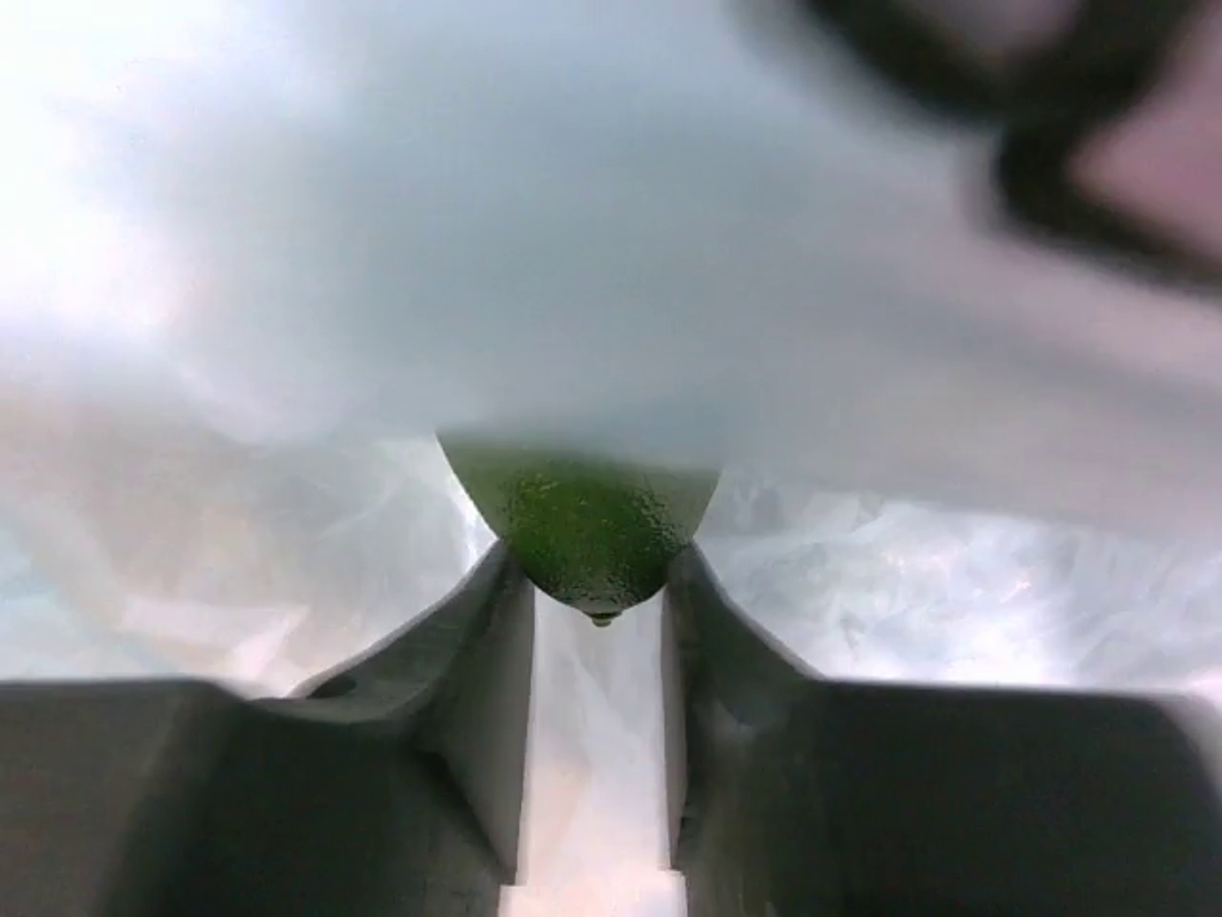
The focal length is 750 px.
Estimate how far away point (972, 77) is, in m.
0.136
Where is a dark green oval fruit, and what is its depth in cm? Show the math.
Position in the image: (596, 530)
Opposite edges: (560, 601), (580, 457)
Size in pixels = sqrt((580 - 560)^2 + (601 - 457)^2) = 145 px
True size ≈ 2.6 cm
Depth = focal length * true size / size in pixels = 750 * 2.6 / 145 = 13.4 cm
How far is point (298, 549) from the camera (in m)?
0.176
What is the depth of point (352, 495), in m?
0.171
